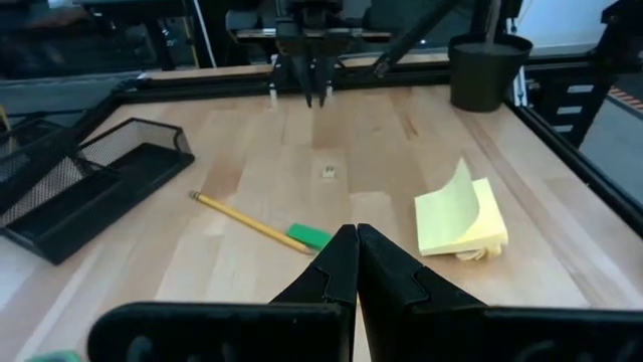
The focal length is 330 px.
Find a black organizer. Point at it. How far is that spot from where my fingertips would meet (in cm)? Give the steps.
Where the fingertips would meet: at (354, 241), depth ≈ 11.0 cm
Black organizer: at (101, 179), depth ≈ 38.7 cm
Forward = object depth − fingertip depth = 38.7 − 11.0 = 27.7 cm
Right of the fingertips ≈ -27.7 cm
Down from the fingertips ≈ -2.5 cm
Straight-line distance = √(forward² + right² + down²) = √(27.7² + (-27.7)² + (-2.5)²) = 39.3 cm
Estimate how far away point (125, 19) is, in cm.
87.2
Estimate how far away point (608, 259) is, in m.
0.30
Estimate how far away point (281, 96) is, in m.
0.62
